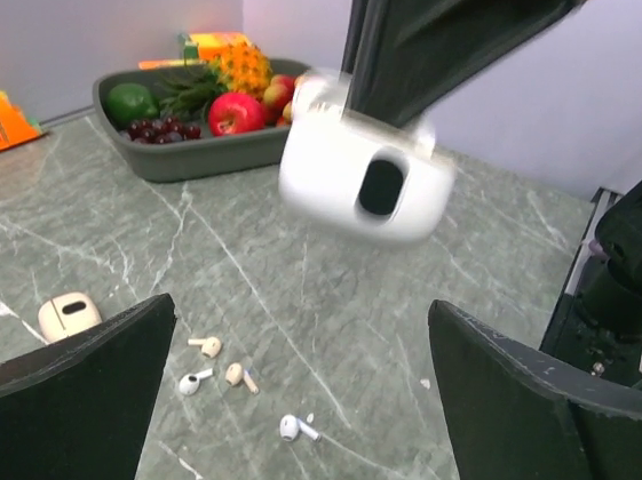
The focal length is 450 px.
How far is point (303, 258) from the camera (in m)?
0.494
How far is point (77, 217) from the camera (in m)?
0.510
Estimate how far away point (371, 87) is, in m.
0.145
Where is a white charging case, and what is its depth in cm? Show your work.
Pixel: (374, 181)
Edge pixels: (288, 133), (449, 194)
Apparent span = √((449 − 288)² + (194 − 133)²) = 172 px
Real span ≈ 5.0 cm
Distance from the camera = focal length × real span / apparent span = 450 × 5.0 / 172 = 13.1 cm
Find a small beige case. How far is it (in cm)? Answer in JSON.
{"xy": [66, 314], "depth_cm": 37.8}
